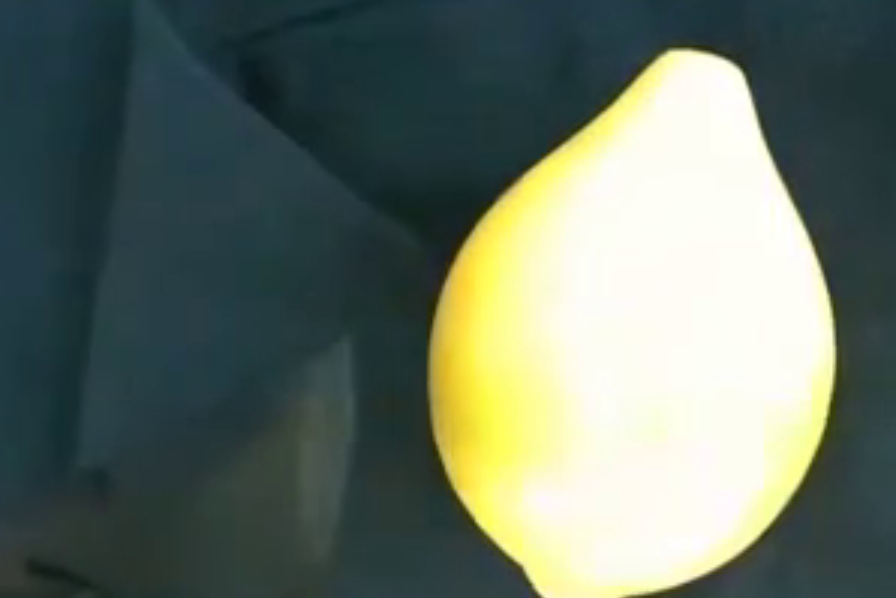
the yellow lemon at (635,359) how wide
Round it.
around 4 cm

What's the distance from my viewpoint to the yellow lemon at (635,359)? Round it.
around 9 cm

